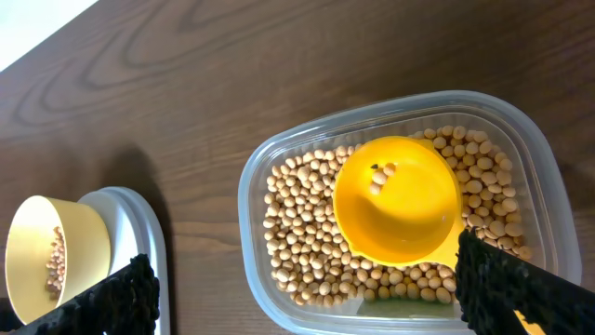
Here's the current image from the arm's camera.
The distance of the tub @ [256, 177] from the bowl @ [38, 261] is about 29.4 cm.
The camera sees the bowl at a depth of 31.7 cm.
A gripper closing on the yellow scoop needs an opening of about 6.4 cm.
